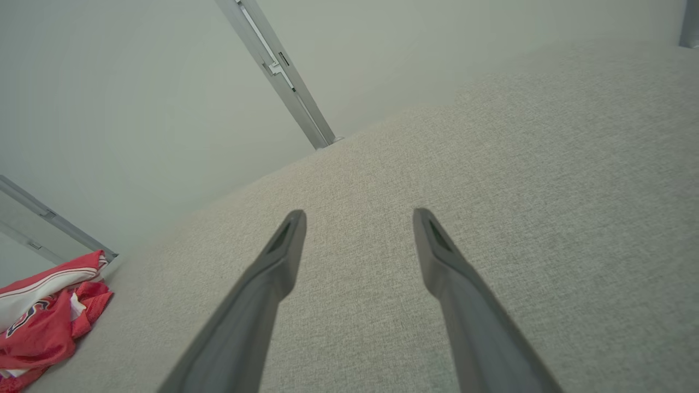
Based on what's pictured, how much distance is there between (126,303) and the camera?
1.249 feet

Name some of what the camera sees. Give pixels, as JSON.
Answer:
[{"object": "garment", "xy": [43, 316]}]

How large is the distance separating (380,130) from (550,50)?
0.26m

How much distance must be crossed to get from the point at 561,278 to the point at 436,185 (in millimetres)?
123

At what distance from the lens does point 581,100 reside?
0.25 meters

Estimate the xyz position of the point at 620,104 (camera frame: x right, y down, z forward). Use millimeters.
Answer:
(242, -81, 229)

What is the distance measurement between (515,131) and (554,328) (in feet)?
0.61

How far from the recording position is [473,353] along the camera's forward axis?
0.198 feet

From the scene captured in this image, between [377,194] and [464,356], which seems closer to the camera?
[464,356]

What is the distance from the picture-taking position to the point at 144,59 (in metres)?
0.65

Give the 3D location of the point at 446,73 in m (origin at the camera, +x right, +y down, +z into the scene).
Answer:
(0.253, -0.311, 0.687)

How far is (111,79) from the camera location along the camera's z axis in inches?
26.63

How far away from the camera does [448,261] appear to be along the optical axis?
80 mm

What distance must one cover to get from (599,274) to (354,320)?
0.510 feet

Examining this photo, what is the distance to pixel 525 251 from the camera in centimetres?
17.7

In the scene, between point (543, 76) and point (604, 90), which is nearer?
point (604, 90)

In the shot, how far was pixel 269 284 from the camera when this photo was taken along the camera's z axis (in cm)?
7.6

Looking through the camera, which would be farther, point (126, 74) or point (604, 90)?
point (126, 74)
